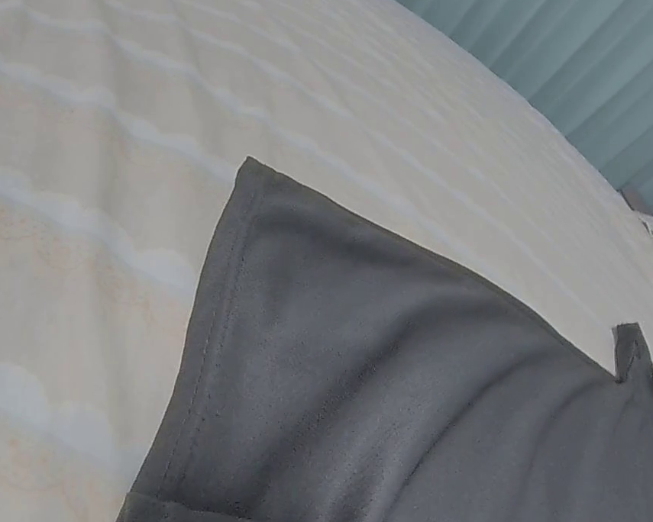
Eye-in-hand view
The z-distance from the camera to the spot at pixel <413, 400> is 17.4 cm.
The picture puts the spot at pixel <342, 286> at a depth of 19.3 cm.
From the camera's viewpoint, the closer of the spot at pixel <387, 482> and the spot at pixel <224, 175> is the spot at pixel <387, 482>.
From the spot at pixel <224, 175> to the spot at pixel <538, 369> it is 23.6 cm.
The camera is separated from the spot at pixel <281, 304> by 16.8 cm.
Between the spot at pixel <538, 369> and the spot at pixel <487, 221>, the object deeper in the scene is the spot at pixel <487, 221>.
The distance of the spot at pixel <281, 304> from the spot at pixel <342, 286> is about 3.7 cm.
